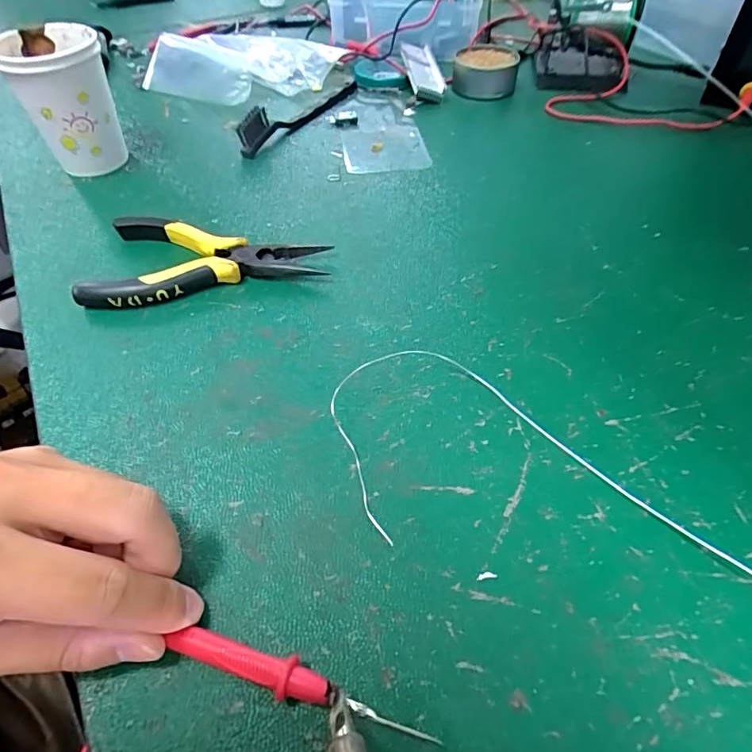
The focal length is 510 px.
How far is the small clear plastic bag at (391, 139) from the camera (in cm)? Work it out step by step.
Edge pixels: (343, 158), (431, 158)
Actual span: about 8.2 cm
Span in pixels = 431 - 343 = 88 px
Distance from the camera = focal length * actual span / span in pixels = 510 * 8.2 / 88 = 47.5 cm
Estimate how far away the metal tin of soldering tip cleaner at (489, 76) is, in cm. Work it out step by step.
Edge pixels: (452, 72), (517, 72)
Actual span: about 6.6 cm
Span in pixels = 517 - 452 = 65 px
Distance from the camera = focal length * actual span / span in pixels = 510 * 6.6 / 65 = 51.8 cm
